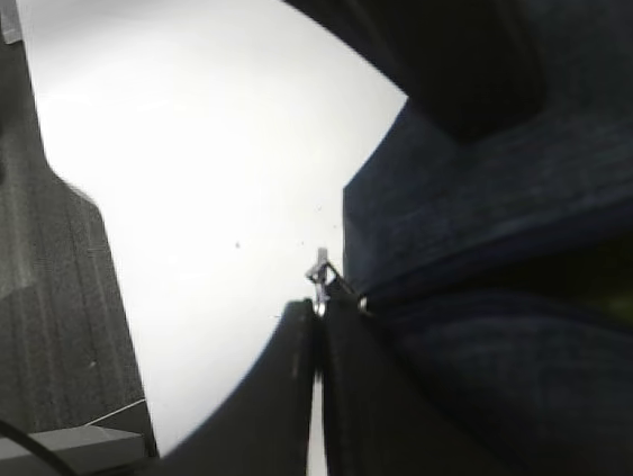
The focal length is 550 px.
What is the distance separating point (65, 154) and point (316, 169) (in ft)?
0.536

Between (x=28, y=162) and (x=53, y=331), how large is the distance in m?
0.487

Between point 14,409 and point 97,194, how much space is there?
3.141 ft

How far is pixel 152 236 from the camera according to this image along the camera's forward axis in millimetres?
312

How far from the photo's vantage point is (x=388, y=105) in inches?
12.91

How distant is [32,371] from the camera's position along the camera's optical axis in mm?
1128

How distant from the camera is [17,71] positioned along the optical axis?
1580 millimetres

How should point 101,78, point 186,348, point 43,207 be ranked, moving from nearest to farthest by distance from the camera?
point 186,348
point 101,78
point 43,207

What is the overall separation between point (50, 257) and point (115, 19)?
98.6 centimetres

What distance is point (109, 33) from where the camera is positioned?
1.306ft

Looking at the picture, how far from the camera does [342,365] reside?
0.090 metres

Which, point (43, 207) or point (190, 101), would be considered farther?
point (43, 207)

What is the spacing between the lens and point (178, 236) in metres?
0.309

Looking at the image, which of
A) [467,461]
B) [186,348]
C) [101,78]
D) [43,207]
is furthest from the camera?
[43,207]

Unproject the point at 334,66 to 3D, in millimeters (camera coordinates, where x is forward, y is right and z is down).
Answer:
(348, 11, -109)

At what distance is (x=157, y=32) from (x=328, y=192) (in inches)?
7.47

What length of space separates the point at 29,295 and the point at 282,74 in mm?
1077

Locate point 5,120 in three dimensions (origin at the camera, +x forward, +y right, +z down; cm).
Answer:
(148.8, -83.1, -31.3)

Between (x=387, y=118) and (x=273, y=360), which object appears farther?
(x=387, y=118)

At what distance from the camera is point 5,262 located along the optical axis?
127.1cm

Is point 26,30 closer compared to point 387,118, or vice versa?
point 387,118

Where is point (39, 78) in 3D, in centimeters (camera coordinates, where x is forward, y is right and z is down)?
(39.0, -19.4, -11.2)

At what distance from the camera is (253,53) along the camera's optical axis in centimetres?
36.4
